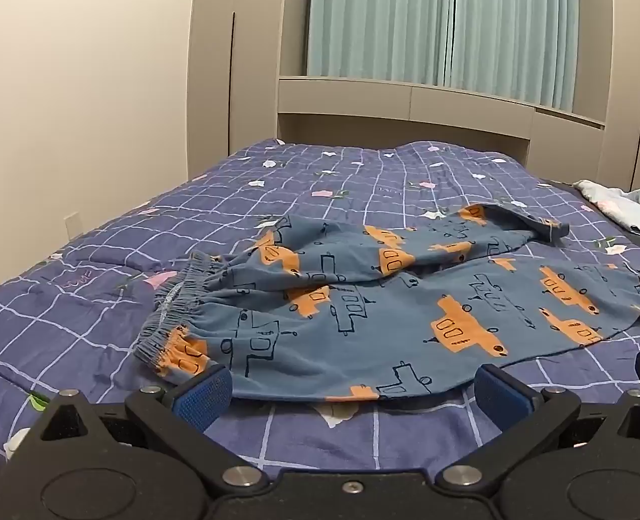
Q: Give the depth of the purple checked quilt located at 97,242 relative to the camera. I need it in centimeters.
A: 47 centimeters
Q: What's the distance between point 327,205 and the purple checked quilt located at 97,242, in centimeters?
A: 39 centimeters
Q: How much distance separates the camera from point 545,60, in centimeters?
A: 182 centimeters
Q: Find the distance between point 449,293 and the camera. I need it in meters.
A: 0.35 meters
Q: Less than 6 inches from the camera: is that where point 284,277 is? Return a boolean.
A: false
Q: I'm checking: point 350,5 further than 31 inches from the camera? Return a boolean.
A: true
